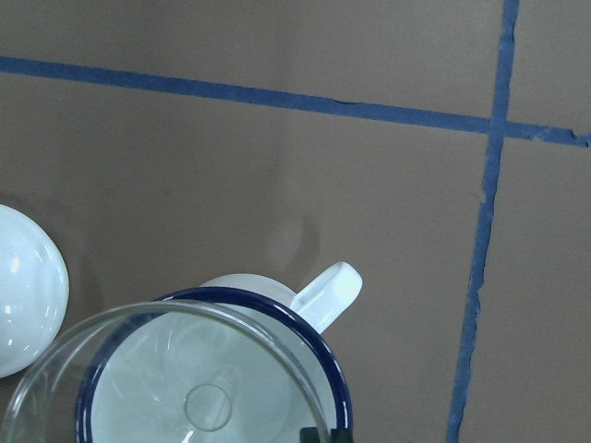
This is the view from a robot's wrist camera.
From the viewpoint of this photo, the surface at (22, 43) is 26.1 centimetres away.
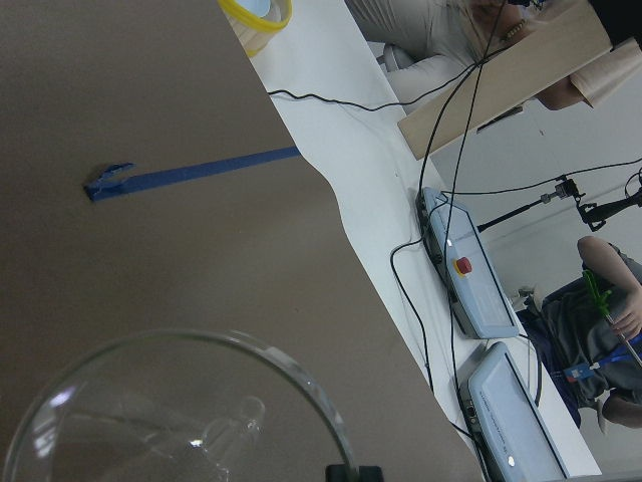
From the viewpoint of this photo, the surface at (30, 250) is 21.8 centimetres away.
